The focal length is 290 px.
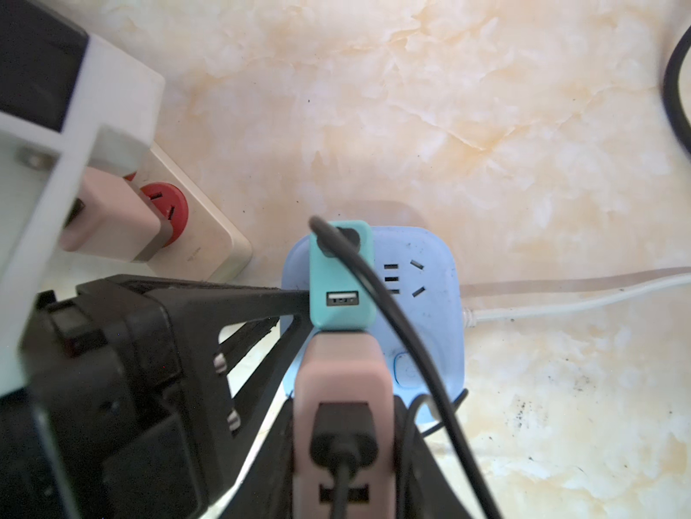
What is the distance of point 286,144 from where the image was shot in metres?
0.202

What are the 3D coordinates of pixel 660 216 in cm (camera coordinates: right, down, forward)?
(20.5, -2.6, 18.9)

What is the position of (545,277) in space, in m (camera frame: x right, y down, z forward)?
(0.128, 0.011, 0.187)

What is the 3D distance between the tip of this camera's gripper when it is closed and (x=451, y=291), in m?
0.090

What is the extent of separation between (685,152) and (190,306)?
0.999ft

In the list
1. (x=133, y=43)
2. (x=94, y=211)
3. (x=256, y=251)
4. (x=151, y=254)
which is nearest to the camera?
(x=94, y=211)

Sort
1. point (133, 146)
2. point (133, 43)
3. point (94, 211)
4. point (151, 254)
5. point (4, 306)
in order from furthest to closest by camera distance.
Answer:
point (133, 43) > point (151, 254) > point (94, 211) > point (133, 146) > point (4, 306)

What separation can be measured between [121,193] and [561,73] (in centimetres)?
28.5

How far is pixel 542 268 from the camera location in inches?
7.39

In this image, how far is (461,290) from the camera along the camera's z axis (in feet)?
0.615

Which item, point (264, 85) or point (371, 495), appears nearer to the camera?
point (371, 495)

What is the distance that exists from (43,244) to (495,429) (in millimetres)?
220

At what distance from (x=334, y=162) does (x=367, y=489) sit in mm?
172

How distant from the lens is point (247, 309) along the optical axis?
0.110m

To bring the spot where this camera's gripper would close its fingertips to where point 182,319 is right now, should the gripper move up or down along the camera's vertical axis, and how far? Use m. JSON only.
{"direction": "up", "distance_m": 0.031}

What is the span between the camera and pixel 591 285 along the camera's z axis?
18.6 cm

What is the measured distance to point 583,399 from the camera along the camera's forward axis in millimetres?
178

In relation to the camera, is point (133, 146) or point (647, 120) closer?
point (133, 146)

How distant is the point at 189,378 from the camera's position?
86 millimetres

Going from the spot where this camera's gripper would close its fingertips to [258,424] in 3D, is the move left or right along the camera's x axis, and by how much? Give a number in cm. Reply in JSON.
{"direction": "left", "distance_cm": 3.3}

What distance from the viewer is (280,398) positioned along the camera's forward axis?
0.599ft

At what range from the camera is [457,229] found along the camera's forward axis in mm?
192

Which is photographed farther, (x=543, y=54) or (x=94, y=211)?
(x=543, y=54)

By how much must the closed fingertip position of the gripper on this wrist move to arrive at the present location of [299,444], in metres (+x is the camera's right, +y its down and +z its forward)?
(-0.012, -0.003, -0.021)

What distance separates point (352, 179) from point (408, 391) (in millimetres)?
126

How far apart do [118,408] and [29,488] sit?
0.100ft

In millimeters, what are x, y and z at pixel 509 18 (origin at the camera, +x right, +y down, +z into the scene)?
(121, -166, 209)
